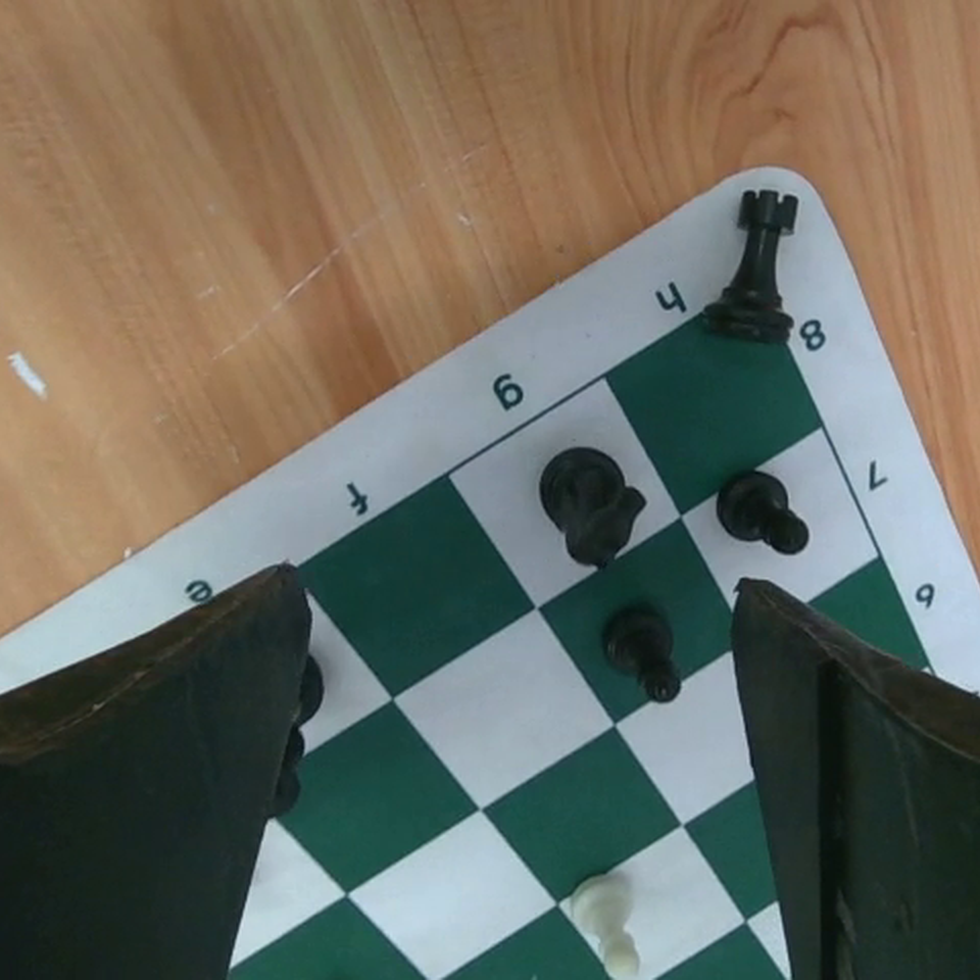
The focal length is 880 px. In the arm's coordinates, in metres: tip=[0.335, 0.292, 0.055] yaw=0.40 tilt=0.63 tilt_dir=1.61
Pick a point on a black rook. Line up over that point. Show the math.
Black rook: pixel (756, 266)
Going straight down, the gripper lands at: (480, 523)
Gap right in the picture ≈ 0.054 m
Gap up in the picture ≈ 0.051 m
Picture right, in the arm's axes = (cos(yaw), sin(yaw)) = (cos(0.40), sin(0.40)) = (0.921, 0.389)
Picture up, in the arm's axes = (-sin(yaw), cos(yaw)) = (-0.389, 0.921)
Move = gap right × picture right + gap up × picture up = 0.054 × (0.921, 0.389) + 0.051 × (-0.389, 0.921) = (0.030, 0.068) m
New position = tip + move = (0.335, 0.292) + (0.030, 0.068) = (0.365, 0.360) m
Length of the move = √(0.030² + 0.068²) = 0.074 m
Lined up before the move (within 0.02 m)? 0.074 ≥ 0.02, so no
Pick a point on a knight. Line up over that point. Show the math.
Knight: pixel (593, 501)
Going straight down, the gripper lands at: (480, 523)
Gap right in the picture ≈ 0.021 m
Gap up in the picture ≈ 0.008 m
Picture right, in the arm's axes = (cos(yaw), sin(yaw)) = (cos(0.40), sin(0.40)) = (0.921, 0.389)
Picture up, in the arm's axes = (-sin(yaw), cos(yaw)) = (-0.389, 0.921)
Move = gap right × picture right + gap up × picture up = 0.021 × (0.921, 0.389) + 0.008 × (-0.389, 0.921) = (0.016, 0.016) m
New position = tip + move = (0.335, 0.292) + (0.016, 0.016) = (0.351, 0.308) m
Length of the move = √(0.016² + 0.016²) = 0.023 m
Lined up before the move (within 0.02 m)? 0.023 ≥ 0.02, so no
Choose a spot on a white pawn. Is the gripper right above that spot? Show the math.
White pawn: pixel (613, 919)
Going straight down, the gripper lands at: (480, 523)
Gap right in the picture ≈ 0.031 m
Gap up in the picture ≈ -0.109 m
Picture right, in the arm's axes = (cos(yaw), sin(yaw)) = (cos(0.40), sin(0.40)) = (0.921, 0.389)
Picture up, in the arm's axes = (-sin(yaw), cos(yaw)) = (-0.389, 0.921)
Move = gap right × picture right + gap up × picture up = 0.031 × (0.921, 0.389) + (-0.109) × (-0.389, 0.921) = (0.071, -0.088) m
New position = tip + move = (0.335, 0.292) + (0.071, -0.088) = (0.406, 0.204) m
Length of the move = √(0.071² + (-0.088)²) = 0.113 m
Lined up (within 0.02 m)? 0.113 ≥ 0.02, so no
